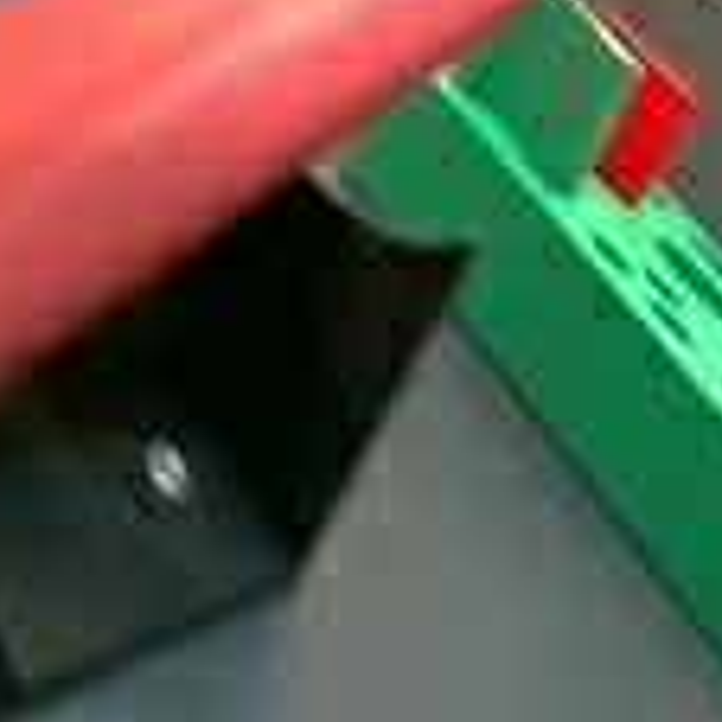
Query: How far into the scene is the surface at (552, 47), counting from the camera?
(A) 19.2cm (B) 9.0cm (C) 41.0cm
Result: C
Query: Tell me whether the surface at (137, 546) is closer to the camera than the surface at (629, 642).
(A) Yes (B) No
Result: A
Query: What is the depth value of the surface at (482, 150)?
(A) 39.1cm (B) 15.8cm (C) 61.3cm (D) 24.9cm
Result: A
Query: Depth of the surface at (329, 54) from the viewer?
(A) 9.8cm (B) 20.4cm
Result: B
